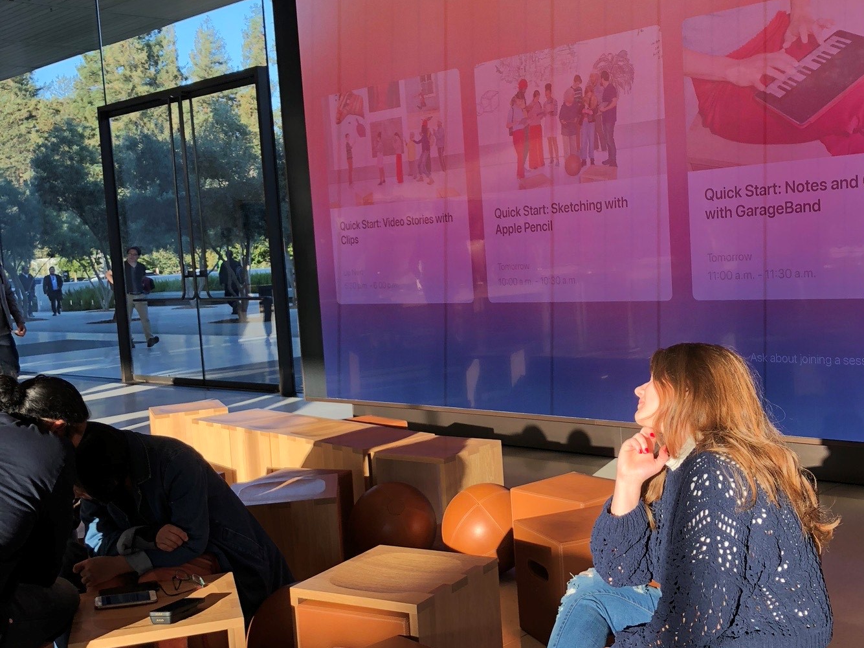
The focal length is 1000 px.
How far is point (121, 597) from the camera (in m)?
2.95
